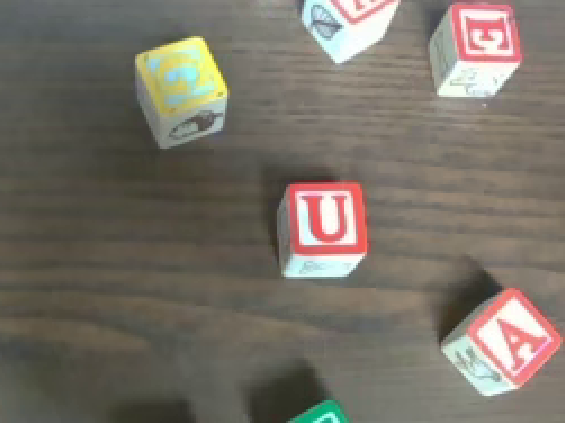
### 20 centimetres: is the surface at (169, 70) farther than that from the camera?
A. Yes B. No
A

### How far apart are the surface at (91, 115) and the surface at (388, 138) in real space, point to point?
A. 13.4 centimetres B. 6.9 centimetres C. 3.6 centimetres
A

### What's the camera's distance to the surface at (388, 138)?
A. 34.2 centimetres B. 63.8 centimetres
A

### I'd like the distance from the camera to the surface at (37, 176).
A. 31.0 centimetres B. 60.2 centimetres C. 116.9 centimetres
A

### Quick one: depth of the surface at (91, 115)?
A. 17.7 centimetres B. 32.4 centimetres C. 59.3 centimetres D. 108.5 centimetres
B

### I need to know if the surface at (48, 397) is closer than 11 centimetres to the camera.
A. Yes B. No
B

